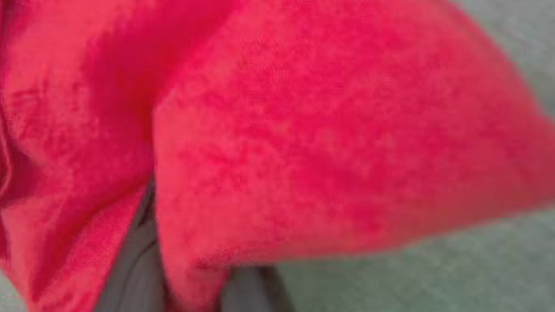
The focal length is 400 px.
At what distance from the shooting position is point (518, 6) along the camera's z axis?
10.5 cm

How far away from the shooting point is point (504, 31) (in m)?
0.11

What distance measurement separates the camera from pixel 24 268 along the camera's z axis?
0.12 m

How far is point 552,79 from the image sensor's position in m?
0.10

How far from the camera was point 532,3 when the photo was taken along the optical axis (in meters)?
0.10
